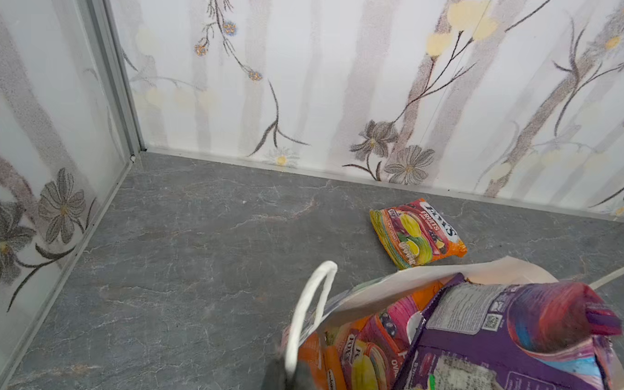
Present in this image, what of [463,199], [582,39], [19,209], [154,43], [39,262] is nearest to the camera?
[19,209]

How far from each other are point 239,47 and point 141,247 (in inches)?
13.51

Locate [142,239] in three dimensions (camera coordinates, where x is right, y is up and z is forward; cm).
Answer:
(-27.3, -6.7, 47.2)

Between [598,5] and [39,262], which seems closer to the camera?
[39,262]

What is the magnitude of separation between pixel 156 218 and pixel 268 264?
8.05 inches

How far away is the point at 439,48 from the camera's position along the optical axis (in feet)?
1.738

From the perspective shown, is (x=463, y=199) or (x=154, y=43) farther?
(x=463, y=199)

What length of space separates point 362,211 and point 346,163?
10.9cm

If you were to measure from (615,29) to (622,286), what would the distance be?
45.0 cm

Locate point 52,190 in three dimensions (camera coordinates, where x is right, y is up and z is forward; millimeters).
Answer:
(-365, 5, 404)

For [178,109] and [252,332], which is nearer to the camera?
[252,332]

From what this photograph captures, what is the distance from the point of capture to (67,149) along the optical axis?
16.63 inches

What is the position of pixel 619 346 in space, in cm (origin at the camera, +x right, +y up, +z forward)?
(51.3, -23.8, 55.3)

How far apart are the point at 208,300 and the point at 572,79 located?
0.701m

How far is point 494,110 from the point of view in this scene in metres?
0.608

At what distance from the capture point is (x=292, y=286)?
47.8 cm

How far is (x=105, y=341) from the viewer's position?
0.371 metres

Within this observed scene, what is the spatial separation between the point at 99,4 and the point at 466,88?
2.004ft

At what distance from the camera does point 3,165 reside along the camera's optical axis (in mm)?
323

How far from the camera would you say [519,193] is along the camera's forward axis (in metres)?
0.741

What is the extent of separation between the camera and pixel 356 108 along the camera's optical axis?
591 mm

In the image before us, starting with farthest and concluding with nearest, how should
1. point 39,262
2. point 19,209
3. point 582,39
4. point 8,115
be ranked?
point 582,39
point 39,262
point 19,209
point 8,115

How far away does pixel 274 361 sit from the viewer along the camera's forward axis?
90mm
